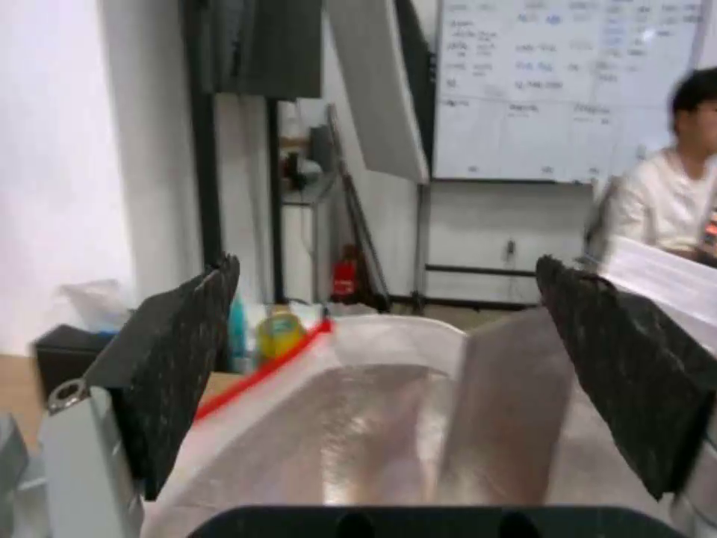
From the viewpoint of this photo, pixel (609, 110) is 2.43 m away.
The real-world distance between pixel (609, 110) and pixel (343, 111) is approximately 1.83 m.
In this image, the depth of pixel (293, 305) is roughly 1.35 m.
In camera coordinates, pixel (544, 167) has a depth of 2.52 m.
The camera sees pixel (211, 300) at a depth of 0.10 m.
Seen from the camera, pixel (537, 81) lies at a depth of 2.40 m.
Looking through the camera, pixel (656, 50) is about 2.32 m away.
